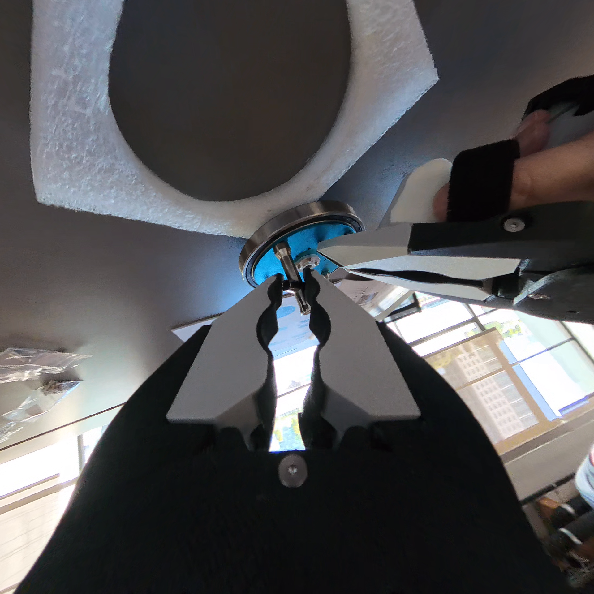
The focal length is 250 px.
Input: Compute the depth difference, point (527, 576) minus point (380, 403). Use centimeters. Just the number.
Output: -2.8
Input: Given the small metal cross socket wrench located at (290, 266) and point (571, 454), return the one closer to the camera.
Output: small metal cross socket wrench located at (290, 266)
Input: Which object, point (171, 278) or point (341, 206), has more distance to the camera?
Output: point (171, 278)
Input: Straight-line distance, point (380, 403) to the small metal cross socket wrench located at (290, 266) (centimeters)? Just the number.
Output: 9.8
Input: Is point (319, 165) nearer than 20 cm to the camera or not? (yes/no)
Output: Yes.
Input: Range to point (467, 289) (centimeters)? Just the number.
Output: 13.4
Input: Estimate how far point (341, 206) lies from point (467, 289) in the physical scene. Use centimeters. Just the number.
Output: 8.3
